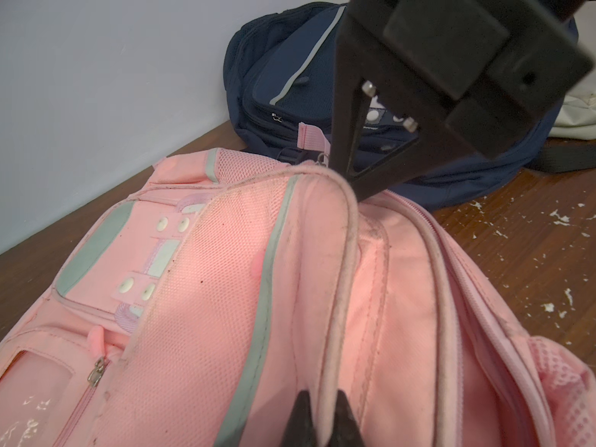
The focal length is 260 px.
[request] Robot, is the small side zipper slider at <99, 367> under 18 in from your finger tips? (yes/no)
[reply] yes
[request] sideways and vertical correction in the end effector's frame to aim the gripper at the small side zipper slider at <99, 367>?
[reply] It's 158 mm left and 77 mm down.
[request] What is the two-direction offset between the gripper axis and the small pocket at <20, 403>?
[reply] The gripper should go 222 mm left and 105 mm down.
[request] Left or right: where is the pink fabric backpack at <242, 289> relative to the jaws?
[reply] I'm going with left.
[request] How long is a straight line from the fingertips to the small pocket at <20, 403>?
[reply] The gap is 251 mm.
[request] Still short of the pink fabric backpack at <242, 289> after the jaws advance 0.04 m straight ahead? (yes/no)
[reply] yes
